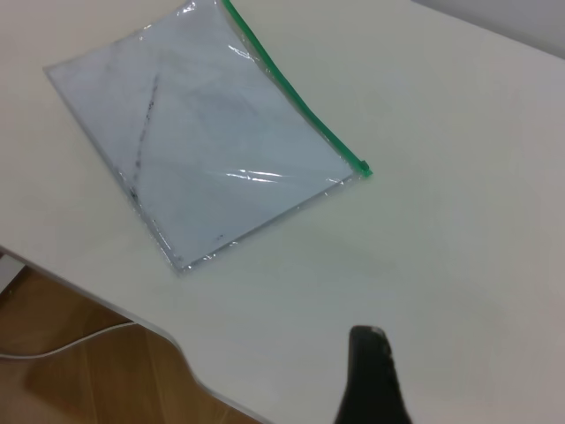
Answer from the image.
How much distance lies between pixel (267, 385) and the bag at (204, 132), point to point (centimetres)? About 28.3 cm
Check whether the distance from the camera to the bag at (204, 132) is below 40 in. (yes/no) Yes
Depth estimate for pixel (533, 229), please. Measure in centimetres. About 56.4 cm
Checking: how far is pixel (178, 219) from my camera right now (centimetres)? About 53.6 cm
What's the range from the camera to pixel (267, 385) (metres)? About 0.459 m
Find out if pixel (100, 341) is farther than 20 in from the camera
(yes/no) Yes
